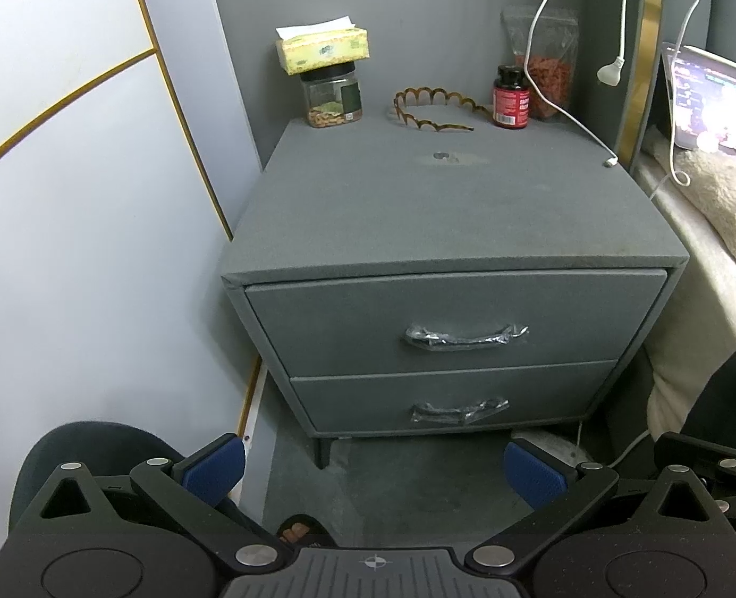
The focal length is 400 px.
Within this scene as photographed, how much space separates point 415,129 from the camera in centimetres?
64.7

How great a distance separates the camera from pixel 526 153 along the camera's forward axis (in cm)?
56.9

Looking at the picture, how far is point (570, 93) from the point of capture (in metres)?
0.648

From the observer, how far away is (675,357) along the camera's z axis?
437 millimetres

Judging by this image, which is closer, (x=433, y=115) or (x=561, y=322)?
(x=561, y=322)

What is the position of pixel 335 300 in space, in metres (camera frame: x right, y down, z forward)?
(-0.038, 0.001, 0.465)

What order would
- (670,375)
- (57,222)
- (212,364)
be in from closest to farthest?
(57,222) < (670,375) < (212,364)

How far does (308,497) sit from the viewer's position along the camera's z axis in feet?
2.463

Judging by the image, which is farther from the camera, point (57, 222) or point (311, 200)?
point (311, 200)

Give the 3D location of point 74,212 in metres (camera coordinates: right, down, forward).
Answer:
(-0.311, -0.106, 0.347)

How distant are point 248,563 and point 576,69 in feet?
2.774

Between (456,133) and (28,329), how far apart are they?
2.114 feet

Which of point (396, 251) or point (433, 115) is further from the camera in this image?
point (433, 115)

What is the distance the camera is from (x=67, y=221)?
1.099ft

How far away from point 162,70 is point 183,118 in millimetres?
93

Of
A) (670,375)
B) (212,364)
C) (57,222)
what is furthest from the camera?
(212,364)

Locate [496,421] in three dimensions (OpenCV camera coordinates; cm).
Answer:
(23.2, 21.6, 67.9)

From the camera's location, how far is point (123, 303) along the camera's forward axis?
438 millimetres

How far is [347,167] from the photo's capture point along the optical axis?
1.848 feet

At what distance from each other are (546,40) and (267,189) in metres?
0.557

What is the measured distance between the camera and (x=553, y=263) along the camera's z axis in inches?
16.29

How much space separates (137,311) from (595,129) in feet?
2.590

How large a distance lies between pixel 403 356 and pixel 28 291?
0.458m
